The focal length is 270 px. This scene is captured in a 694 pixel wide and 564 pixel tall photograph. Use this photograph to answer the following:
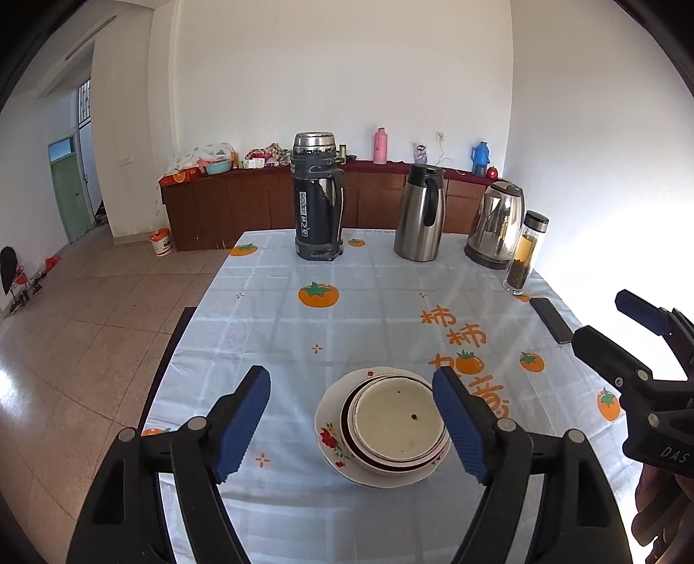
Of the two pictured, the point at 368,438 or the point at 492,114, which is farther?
the point at 492,114

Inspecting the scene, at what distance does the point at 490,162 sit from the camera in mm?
2324

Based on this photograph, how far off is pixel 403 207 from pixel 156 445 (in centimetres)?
71.4

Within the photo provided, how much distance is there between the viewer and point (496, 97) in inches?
73.93

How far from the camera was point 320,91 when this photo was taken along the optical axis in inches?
79.19

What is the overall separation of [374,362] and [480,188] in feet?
7.953

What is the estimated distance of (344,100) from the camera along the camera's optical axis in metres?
2.074

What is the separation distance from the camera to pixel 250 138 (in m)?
2.256

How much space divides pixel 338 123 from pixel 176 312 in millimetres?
2254

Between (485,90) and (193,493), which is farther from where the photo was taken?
(485,90)

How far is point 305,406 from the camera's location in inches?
14.64

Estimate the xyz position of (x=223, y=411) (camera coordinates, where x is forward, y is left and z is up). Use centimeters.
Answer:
(8.5, 4.7, -4.2)

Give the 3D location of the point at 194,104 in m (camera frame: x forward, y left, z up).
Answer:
(1.941, 1.692, 2.109)

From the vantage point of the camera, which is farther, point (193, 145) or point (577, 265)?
point (193, 145)

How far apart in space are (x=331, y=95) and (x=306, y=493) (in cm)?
285.1

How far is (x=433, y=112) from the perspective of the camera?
2.093 metres

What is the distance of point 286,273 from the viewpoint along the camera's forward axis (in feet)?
2.151
